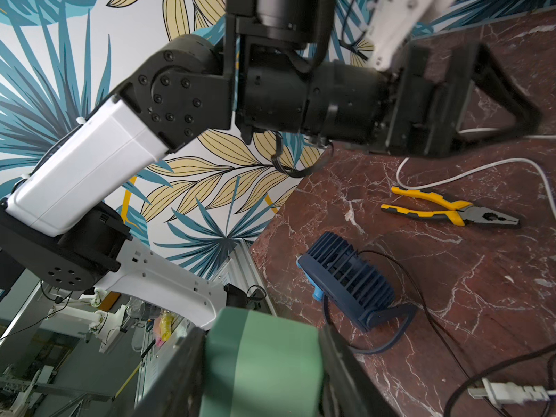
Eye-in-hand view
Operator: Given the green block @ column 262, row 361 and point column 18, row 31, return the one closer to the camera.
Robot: green block @ column 262, row 361
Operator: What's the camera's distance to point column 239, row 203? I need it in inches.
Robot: 28.2
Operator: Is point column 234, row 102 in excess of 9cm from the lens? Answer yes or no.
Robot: Yes.
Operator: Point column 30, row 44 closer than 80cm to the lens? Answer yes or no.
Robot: Yes.
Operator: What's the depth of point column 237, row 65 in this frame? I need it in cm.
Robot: 18.1
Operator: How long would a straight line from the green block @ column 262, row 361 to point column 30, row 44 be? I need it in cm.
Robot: 67.3
